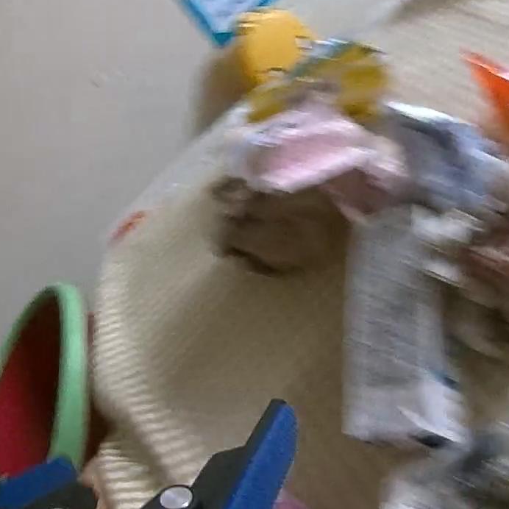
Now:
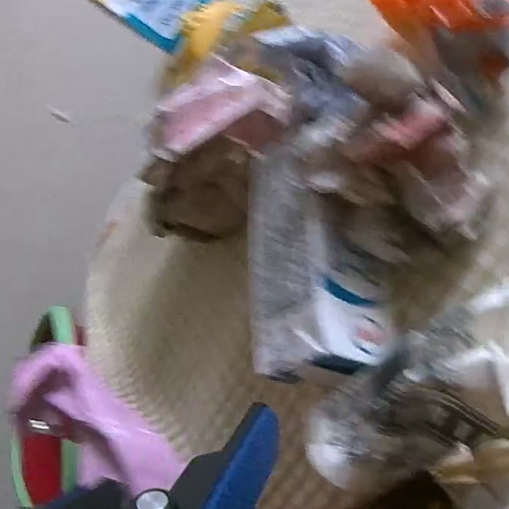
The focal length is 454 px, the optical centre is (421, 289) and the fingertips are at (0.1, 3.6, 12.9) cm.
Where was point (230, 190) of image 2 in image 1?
[307, 232]
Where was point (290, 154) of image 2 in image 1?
[412, 234]
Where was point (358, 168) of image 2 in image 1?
[477, 268]
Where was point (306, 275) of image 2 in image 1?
[414, 355]
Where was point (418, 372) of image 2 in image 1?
out of view
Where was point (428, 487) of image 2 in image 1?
out of view
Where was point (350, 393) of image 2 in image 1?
[436, 465]
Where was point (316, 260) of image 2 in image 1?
[426, 343]
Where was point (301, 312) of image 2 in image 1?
[407, 390]
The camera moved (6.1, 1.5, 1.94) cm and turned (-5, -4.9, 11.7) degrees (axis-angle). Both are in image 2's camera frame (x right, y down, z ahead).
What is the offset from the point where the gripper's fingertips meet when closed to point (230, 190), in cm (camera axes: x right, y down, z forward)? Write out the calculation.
Same point in image 1: (307, 232)
Lens distortion: too large to triangulate
Estimated depth ~ 25.2 cm
Right of the camera ~ -11.5 cm
Down from the camera ~ -6.0 cm
From the fingertips = (right, down, depth) - fingertips = (-11.5, -6.0, 25.2) - (0.1, 3.6, 12.9) = (-11.6, -9.6, 12.3) cm
Would the fingertips close on that exact spot? no
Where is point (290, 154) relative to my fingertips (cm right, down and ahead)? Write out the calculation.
Same point in image 1: (412, 234)
Lens distortion: significant, but it mostly cancels in the depth
Without the rotation = (412, 234) rotated by (5, 4.9, -11.7) degrees = (436, 192)
Shift in x = 436 - 290 = 146 px
Pixels from centre = 436 - 421 = 15 px
Depth = (focal length * move right - pixels from centre * move ahead) / shift = (454 * 6.1 - 15 * 1.94) / 146 = (2769.4 - 29.1) / 146 = 2740.3 / 146 = 18.8 cm
Right of the camera ~ -5.8 cm
Down from the camera ~ -6.0 cm
From the fingertips = (right, down, depth) - fingertips = (-5.8, -6.0, 18.8) - (0.1, 3.6, 12.9) = (-5.9, -9.6, 5.9) cm
Would the fingertips close on that exact spot? no
